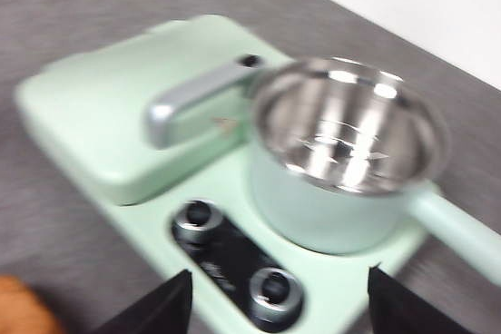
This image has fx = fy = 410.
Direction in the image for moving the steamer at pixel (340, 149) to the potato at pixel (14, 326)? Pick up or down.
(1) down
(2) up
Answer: (1) down
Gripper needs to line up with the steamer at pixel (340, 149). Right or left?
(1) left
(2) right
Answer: (2) right
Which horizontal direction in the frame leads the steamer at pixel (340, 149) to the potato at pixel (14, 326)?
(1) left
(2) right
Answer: (1) left
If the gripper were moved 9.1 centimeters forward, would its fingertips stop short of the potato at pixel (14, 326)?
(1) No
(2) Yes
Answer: (2) Yes
